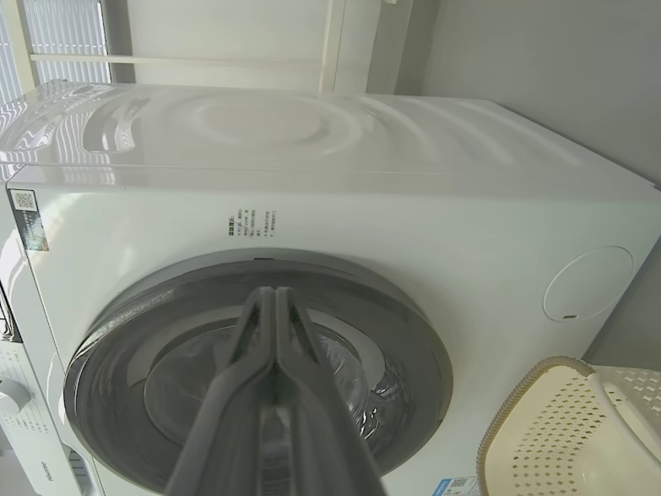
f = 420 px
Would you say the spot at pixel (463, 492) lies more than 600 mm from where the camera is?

Yes

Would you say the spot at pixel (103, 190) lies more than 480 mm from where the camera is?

No

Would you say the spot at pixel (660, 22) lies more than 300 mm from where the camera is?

Yes

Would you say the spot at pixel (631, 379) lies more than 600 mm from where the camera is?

No

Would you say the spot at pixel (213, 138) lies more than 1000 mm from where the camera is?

No

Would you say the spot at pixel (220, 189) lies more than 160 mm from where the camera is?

Yes

